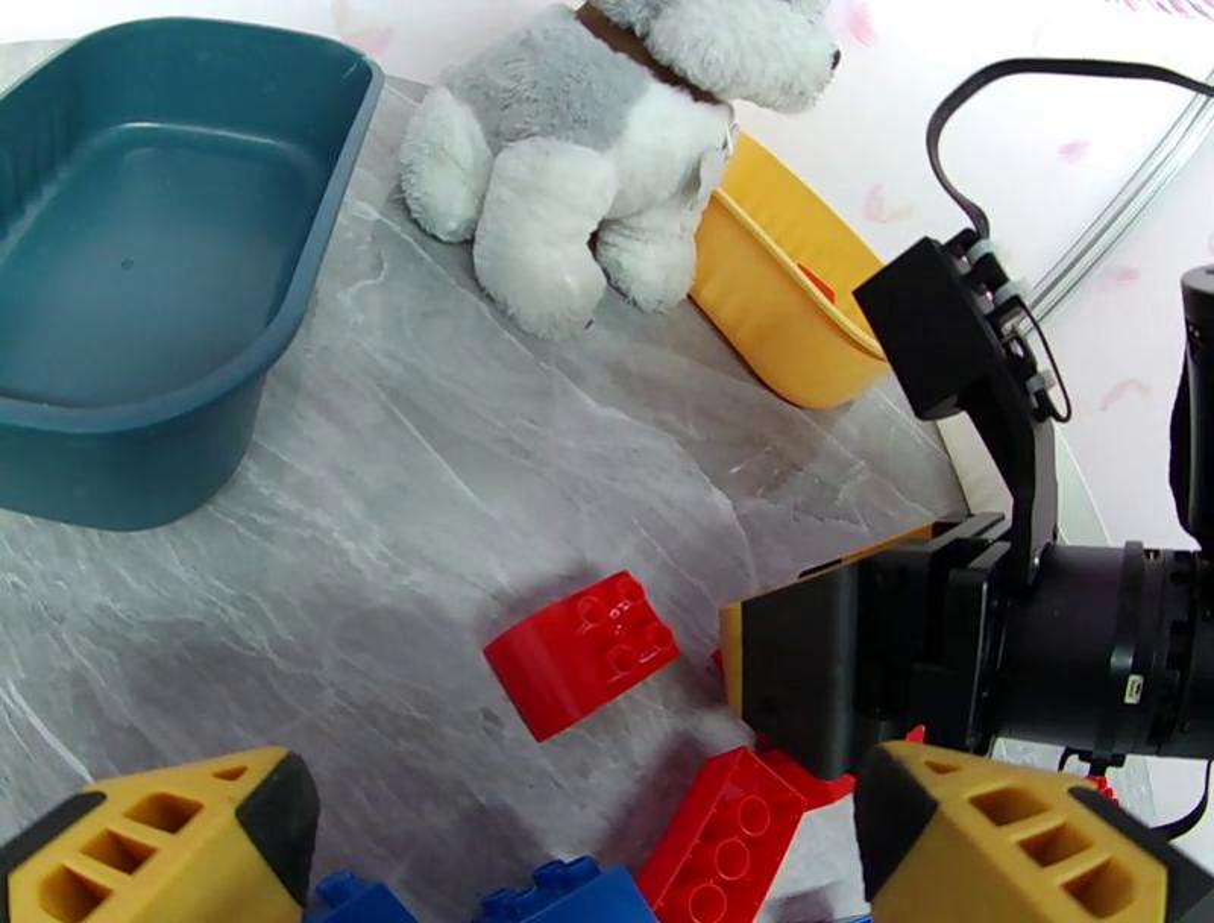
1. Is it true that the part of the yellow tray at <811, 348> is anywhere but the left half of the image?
yes
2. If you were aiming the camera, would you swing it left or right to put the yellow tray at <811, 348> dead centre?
right
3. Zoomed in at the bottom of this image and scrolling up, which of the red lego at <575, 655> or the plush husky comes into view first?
the red lego
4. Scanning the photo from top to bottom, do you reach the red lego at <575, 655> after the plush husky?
yes
